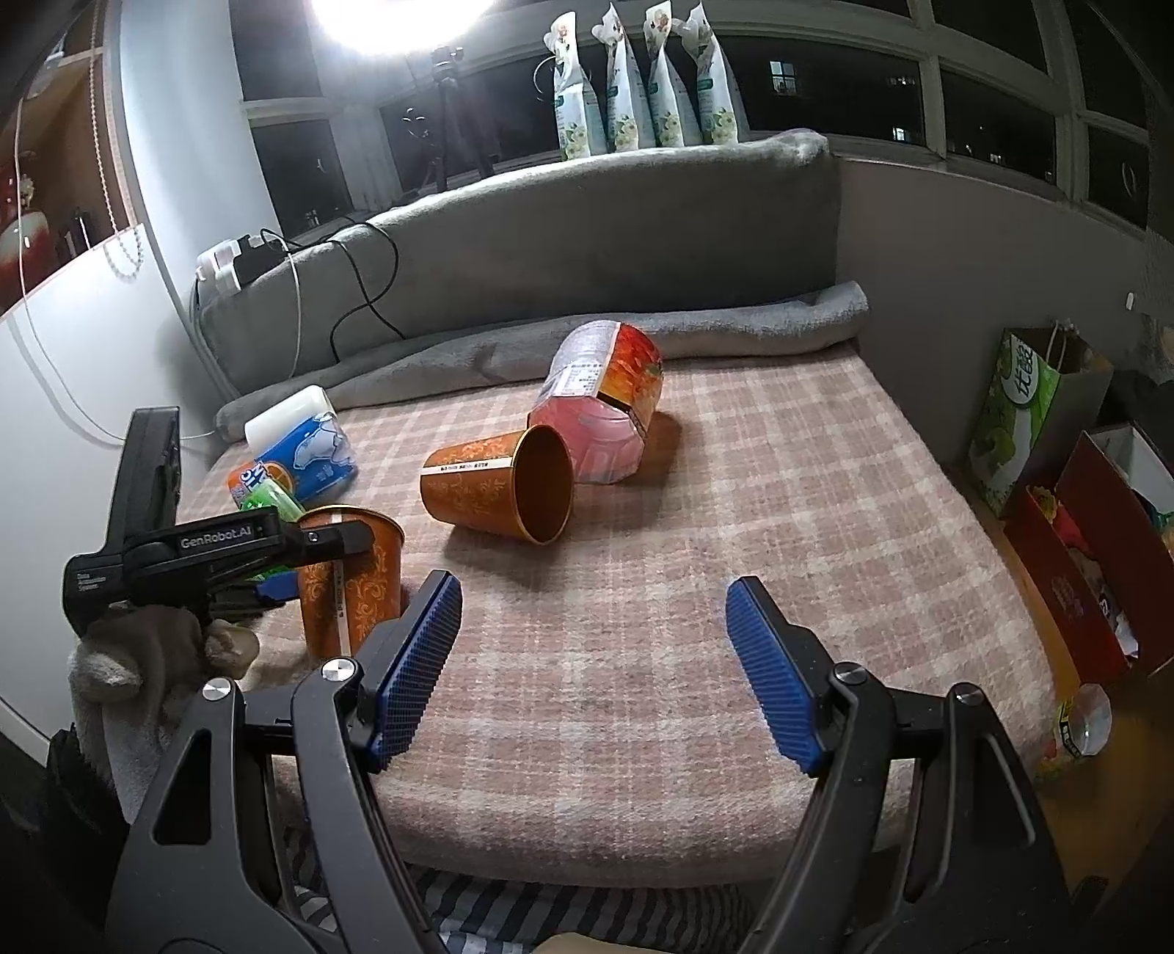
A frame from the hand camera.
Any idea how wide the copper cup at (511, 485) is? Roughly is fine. 6 cm
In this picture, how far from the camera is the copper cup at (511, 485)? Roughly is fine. 24 cm
